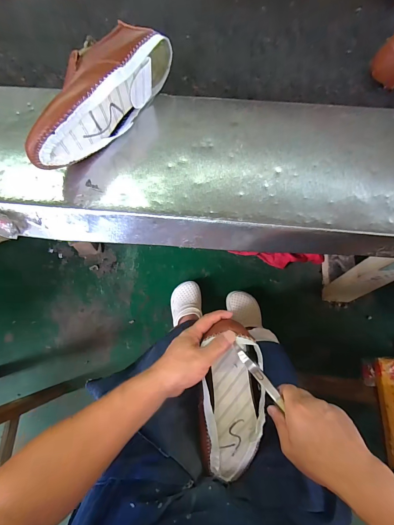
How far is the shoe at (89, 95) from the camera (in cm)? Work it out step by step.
Opposite edges: (124, 22), (47, 169)
Real span parallel to the image plane ≈ 23.8 cm
Apparent span = √((124 - 47)² + (169 - 22)²) = 166 px
Focal length ≈ 280 px
Distance = focal length · real span / apparent span = 280 · 23.8 / 166 = 40.1 cm
